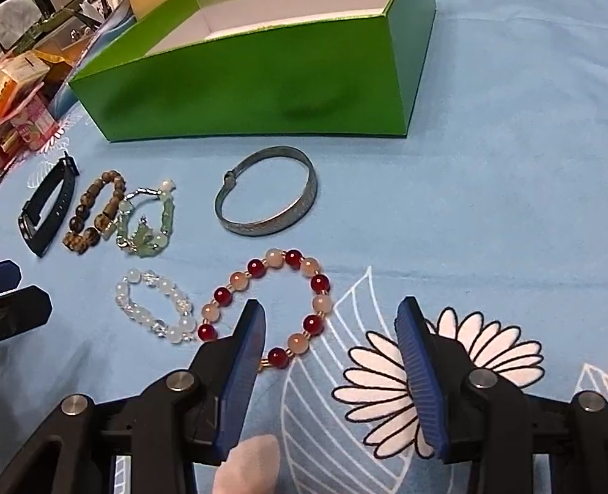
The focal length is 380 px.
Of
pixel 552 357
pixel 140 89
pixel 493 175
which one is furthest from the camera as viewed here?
pixel 140 89

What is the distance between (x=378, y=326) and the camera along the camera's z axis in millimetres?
144

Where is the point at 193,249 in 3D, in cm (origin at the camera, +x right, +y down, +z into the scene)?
(-6.0, 0.2, 19.8)

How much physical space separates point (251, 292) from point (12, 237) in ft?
0.920

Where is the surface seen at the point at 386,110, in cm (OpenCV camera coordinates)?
(4.3, -7.2, 18.7)

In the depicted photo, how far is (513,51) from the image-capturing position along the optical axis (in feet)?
0.724

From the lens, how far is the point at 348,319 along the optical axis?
0.149 metres

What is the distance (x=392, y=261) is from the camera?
158 millimetres

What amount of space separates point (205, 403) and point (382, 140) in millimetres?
170

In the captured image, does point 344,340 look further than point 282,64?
No

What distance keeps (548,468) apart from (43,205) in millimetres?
373

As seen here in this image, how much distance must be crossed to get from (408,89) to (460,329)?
13.5 centimetres

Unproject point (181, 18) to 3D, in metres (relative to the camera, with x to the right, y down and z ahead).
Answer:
(-0.144, -0.253, 0.354)

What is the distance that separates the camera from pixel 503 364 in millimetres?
119

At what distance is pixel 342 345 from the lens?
0.472ft

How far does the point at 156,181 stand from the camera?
9.66 inches

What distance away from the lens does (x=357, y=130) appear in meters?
0.205

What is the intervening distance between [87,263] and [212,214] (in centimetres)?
9.8

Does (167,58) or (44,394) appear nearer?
(44,394)

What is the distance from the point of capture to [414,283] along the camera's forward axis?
0.149m

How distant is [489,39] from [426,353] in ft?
0.868

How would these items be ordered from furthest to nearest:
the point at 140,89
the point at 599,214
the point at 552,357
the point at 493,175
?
the point at 140,89 > the point at 493,175 > the point at 599,214 > the point at 552,357

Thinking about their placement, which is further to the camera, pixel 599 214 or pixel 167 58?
pixel 167 58
